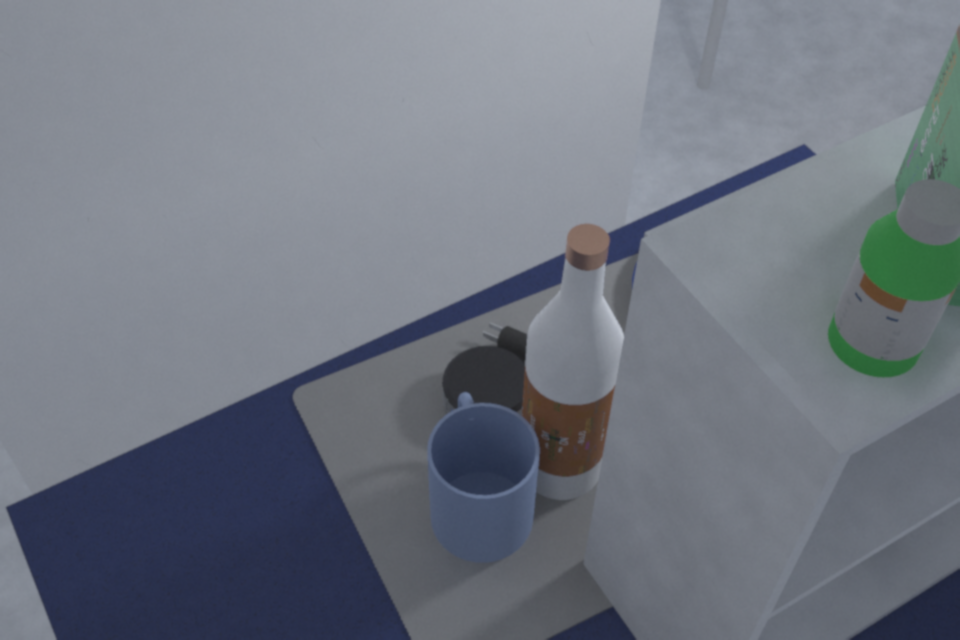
<question>What's the range from the camera to the mug at (482, 466)? Use centimetres. Answer in a sentence.</question>
<answer>The depth of the mug at (482, 466) is 100.7 centimeters.</answer>
<question>How far is the bottle at (900, 282) from where the picture was taken? Use centimetres. Answer in a sentence.</question>
<answer>From where the picture was taken, the bottle at (900, 282) is about 53.0 centimeters away.</answer>
<question>Depth of the point at (480, 418) from the viewer? Use centimetres. Answer in a sentence.</question>
<answer>The point at (480, 418) is at a depth of 94.7 centimeters.</answer>
